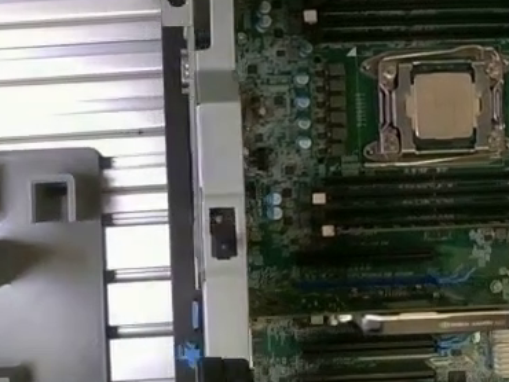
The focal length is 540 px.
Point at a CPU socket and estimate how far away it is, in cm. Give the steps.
Position in the image: (440, 98)
Endpoints: (379, 109), (503, 103)
Apparent size = sqrt((503 - 379)^2 + (109 - 103)^2) = 124 px
True size: about 8.2 cm
Distance = focal length * true size / apparent size = 540 * 8.2 / 124 = 35.7 cm
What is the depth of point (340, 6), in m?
0.353
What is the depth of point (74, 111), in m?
0.376
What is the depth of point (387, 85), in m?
0.353
